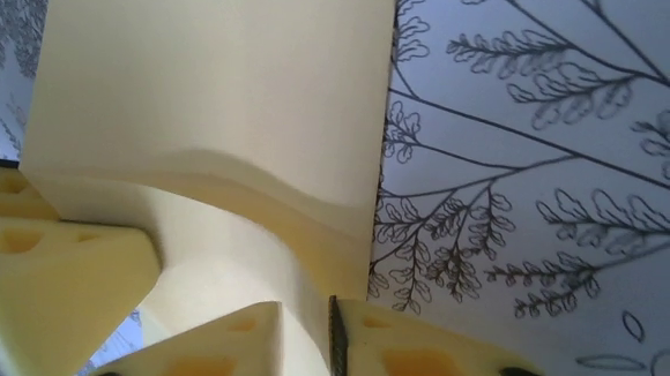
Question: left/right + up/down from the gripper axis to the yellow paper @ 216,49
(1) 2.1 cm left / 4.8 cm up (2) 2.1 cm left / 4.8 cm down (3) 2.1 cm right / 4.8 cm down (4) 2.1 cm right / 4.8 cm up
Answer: 1

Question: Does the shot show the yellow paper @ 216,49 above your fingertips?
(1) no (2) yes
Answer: 2

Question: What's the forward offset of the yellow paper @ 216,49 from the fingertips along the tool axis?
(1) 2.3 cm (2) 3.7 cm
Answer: 2

